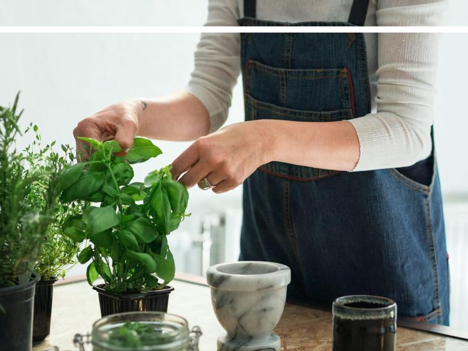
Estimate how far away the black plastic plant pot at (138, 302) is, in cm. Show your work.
Opposite edges: (92, 288), (173, 288)
True span: about 11.2 cm
Apparent span = 173 - 92 = 81 px
Focal length: about 590 px
Depth = focal length * true span / apparent span = 590 * 11.2 / 81 = 81.6 cm
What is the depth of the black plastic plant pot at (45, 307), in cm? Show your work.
Opposite edges: (45, 279), (38, 343)
True span: about 9.4 cm
Apparent span = sqrt((45 - 38)^2 + (343 - 279)^2) = 64 px
Depth = focal length * true span / apparent span = 590 * 9.4 / 64 = 86.7 cm
